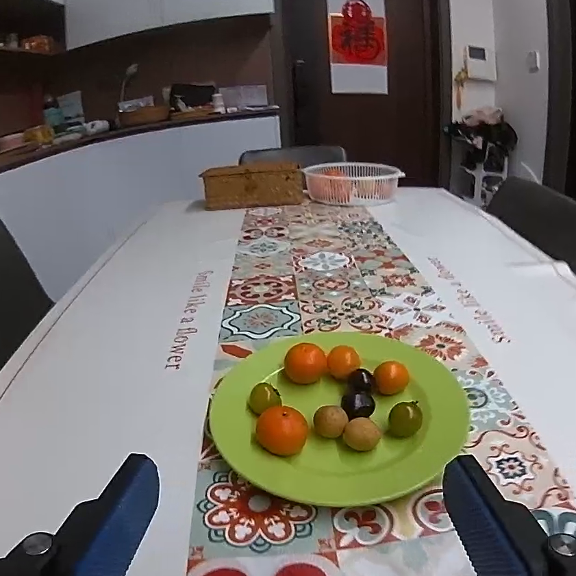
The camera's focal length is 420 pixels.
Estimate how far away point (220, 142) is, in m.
1.789
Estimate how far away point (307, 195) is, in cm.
110.1
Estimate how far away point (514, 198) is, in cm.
84.9
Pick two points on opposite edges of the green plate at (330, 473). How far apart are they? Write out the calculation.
Physical span ≈ 21.4 cm
Edge pixels: (209, 419), (468, 419)
Apparent span = 468 − 209 = 259 px
